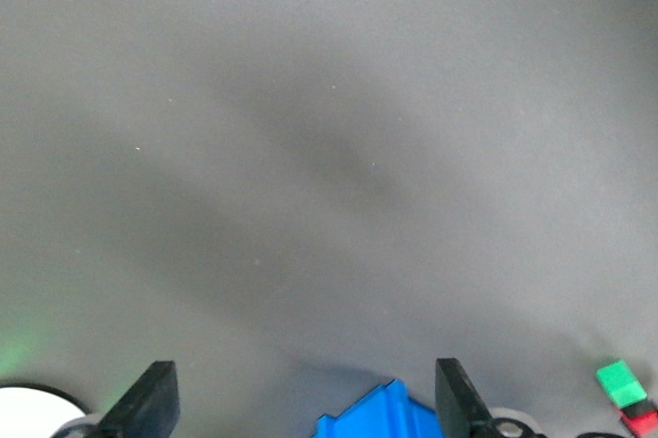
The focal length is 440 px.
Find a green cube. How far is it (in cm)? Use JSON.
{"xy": [617, 379], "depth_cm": 54.3}
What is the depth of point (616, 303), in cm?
50.0
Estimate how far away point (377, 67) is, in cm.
35.7
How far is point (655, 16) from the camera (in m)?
0.338
